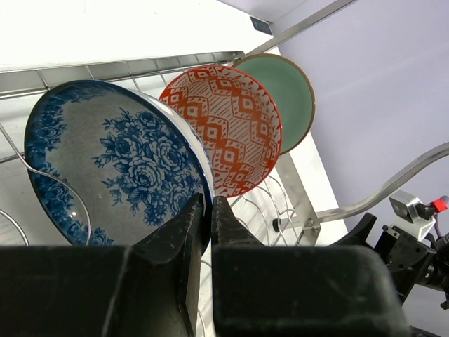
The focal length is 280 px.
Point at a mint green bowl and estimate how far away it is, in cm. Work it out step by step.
Pixel: (284, 88)
Endpoints: (260, 54), (305, 135)
Size in the image = sqrt((305 - 260)**2 + (135 - 54)**2) = 93 px
True size ~ 10.6 cm
Distance from the camera = focal length * true size / size in the image = 280 * 10.6 / 93 = 31.9 cm
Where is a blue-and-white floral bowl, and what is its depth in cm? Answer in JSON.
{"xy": [119, 165], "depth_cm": 17.2}
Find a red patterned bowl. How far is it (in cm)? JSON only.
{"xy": [235, 133], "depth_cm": 27.1}
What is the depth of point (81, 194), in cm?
17.5
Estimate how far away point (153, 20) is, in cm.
36.3
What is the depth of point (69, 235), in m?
0.172
